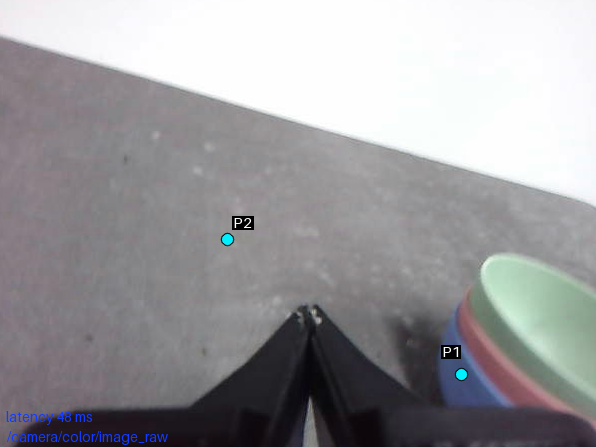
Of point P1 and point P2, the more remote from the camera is point P2.
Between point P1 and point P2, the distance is 24 cm.
